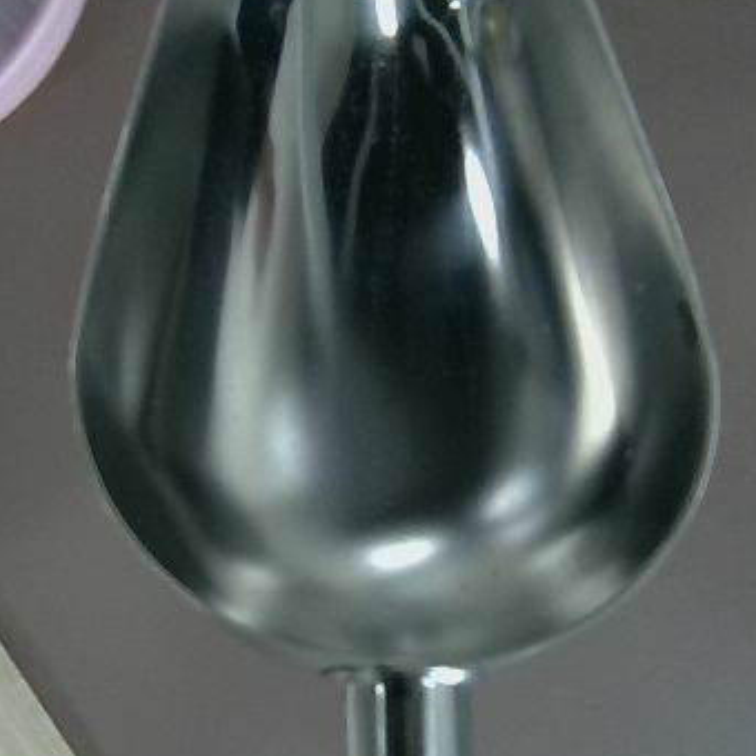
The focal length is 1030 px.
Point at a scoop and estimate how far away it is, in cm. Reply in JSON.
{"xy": [394, 361], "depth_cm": 12.8}
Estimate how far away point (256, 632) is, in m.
0.145
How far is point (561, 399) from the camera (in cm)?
13.3
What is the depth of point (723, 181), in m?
0.397
